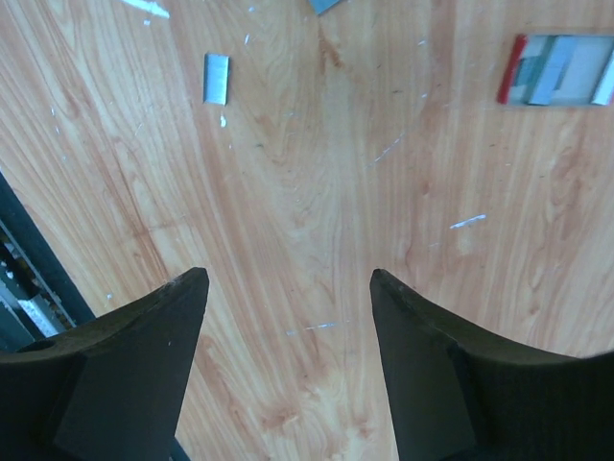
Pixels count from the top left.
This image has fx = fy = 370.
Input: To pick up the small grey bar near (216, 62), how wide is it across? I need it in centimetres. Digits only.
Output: 1.2
